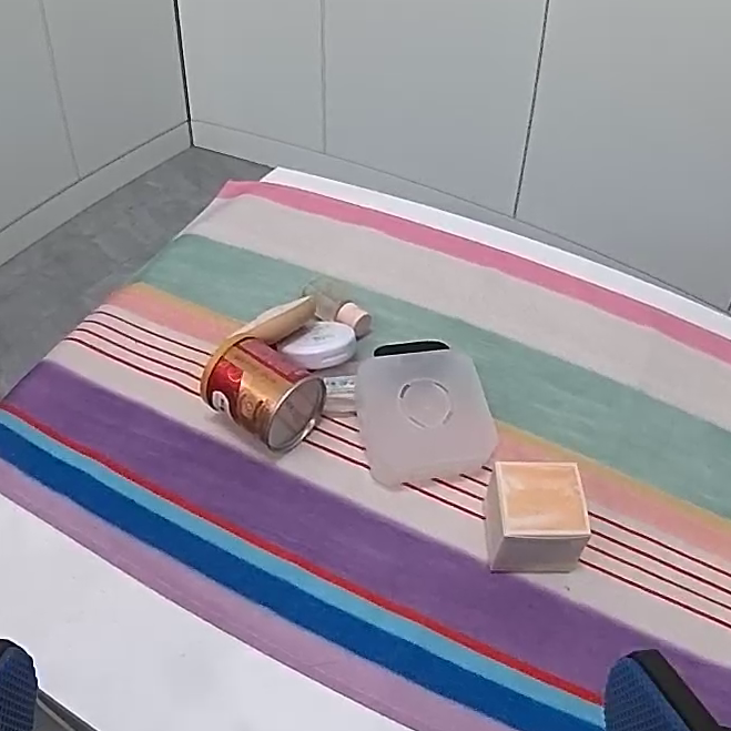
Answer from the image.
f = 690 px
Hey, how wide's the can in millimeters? around 51 millimeters
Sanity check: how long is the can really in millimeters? around 78 millimeters
